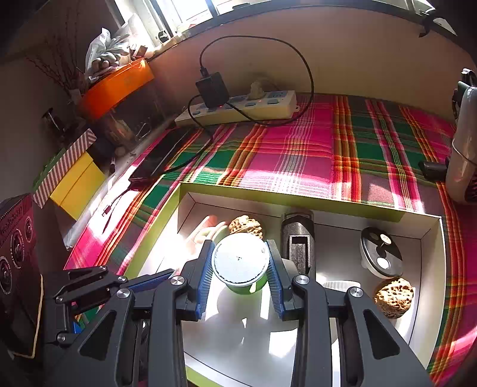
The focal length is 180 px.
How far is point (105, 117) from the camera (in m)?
0.351
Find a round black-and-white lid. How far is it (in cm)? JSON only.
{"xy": [380, 253], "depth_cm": 9.0}
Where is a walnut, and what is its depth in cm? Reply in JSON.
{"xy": [246, 226], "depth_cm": 13.8}
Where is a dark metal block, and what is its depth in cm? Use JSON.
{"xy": [298, 241], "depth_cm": 12.0}
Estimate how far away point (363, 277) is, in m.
0.103
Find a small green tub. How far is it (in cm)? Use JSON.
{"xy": [241, 268], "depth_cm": 9.8}
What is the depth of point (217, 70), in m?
0.353
